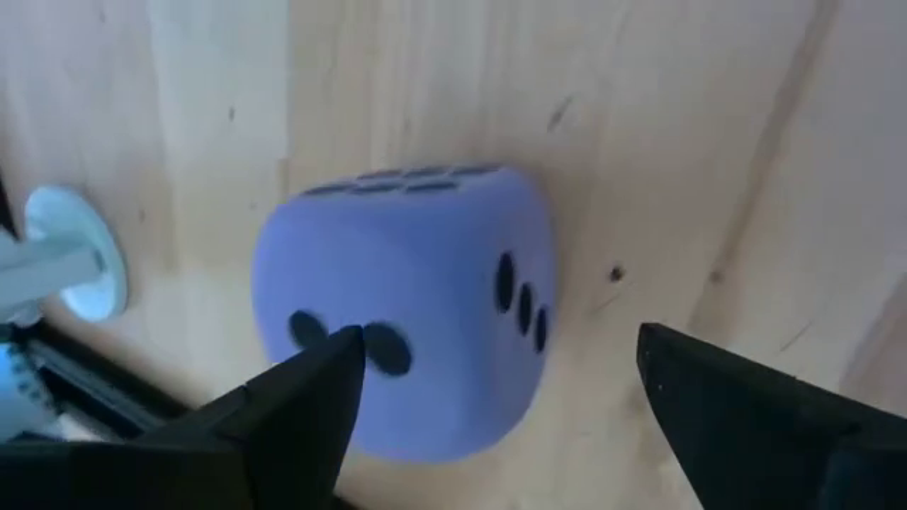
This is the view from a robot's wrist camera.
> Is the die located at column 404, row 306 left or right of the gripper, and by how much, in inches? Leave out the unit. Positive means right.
-1.0
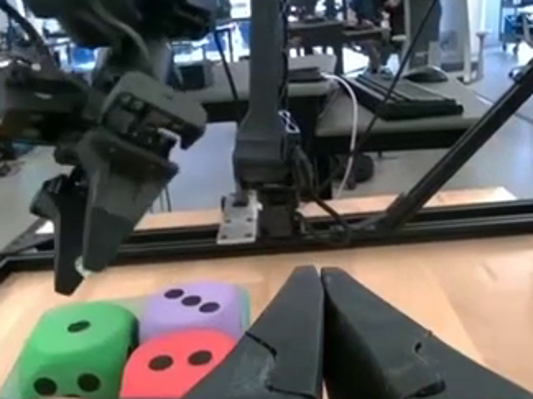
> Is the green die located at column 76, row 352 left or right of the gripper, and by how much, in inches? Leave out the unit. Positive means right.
-6.0
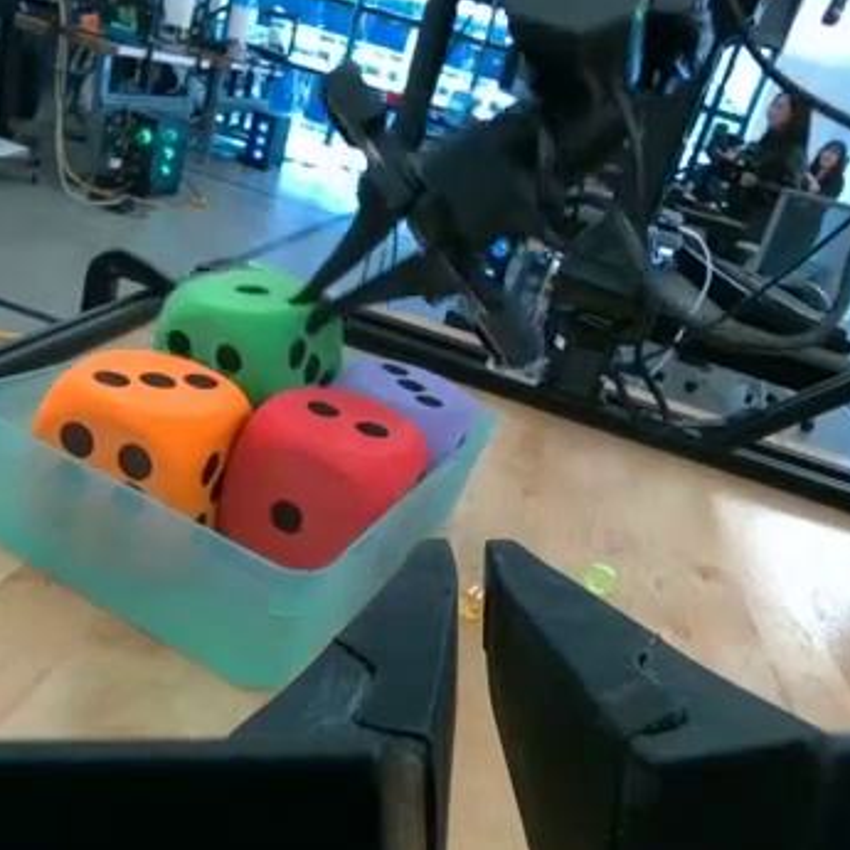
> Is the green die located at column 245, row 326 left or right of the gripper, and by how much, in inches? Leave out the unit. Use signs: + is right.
-3.4
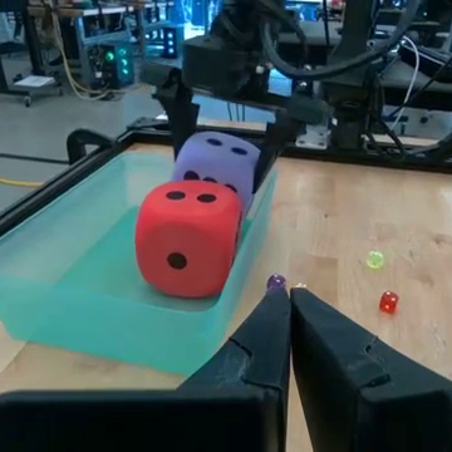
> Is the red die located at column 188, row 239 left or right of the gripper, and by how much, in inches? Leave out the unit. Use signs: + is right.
-2.2
